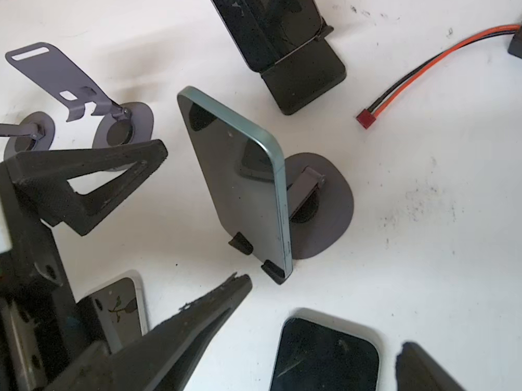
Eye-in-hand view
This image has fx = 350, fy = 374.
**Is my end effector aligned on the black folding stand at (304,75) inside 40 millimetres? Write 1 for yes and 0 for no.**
0

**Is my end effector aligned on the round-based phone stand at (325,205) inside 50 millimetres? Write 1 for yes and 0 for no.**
0

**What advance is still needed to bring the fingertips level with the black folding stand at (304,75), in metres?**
0.271 metres.

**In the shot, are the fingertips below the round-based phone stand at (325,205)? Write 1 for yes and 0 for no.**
1.

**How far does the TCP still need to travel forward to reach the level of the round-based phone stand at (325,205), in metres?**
0.182 metres.

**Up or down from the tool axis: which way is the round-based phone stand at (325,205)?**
Down.

